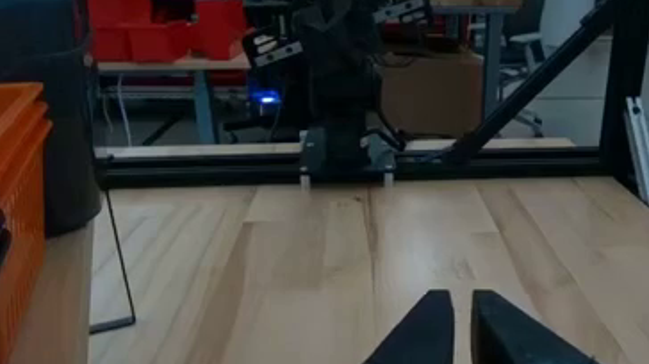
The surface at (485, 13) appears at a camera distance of 2.344 meters.
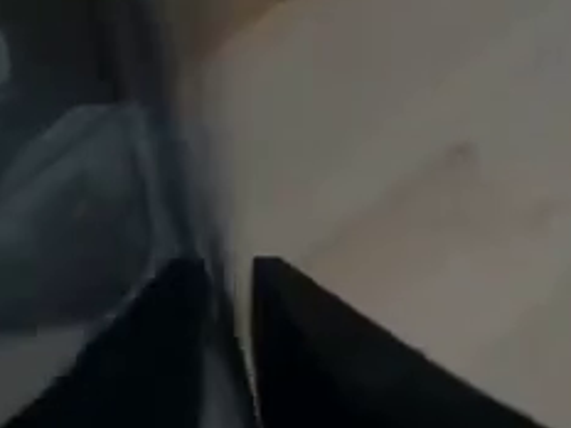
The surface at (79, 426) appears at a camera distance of 0.060 meters.
